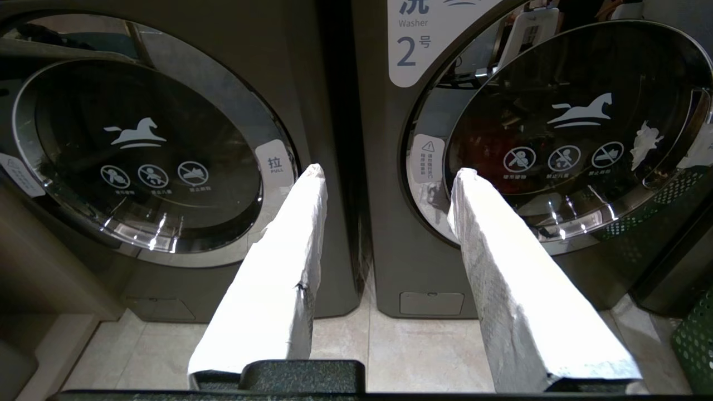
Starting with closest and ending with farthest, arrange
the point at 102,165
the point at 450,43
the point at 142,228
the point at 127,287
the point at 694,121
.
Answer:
the point at 450,43, the point at 694,121, the point at 102,165, the point at 142,228, the point at 127,287

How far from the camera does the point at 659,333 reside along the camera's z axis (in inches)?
37.99

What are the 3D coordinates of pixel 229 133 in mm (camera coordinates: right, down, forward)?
(-212, -118, 631)

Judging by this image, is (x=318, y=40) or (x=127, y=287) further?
(x=127, y=287)

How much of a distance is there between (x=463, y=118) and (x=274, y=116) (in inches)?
12.10

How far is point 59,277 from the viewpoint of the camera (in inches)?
38.02

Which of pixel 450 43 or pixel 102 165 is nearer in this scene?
pixel 450 43

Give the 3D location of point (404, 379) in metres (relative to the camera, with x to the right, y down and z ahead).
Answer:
(0.133, 0.457, 0.944)

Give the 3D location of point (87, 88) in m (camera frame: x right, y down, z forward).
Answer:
(-0.422, -0.181, 0.588)

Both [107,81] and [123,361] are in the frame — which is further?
[123,361]

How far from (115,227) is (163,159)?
0.800ft

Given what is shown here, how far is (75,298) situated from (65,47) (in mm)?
800

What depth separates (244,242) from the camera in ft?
2.642

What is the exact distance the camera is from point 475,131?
2.007 feet

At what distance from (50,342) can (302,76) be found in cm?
111.0

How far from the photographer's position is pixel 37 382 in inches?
38.75

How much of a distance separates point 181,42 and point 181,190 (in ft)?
0.995

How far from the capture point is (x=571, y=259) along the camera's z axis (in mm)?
838

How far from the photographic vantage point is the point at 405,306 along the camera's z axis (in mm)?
999

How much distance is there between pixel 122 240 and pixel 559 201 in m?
0.919

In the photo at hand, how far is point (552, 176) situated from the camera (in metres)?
0.672

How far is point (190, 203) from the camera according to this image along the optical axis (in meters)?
0.751

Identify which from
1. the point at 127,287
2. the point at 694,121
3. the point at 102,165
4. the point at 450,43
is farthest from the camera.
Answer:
the point at 127,287
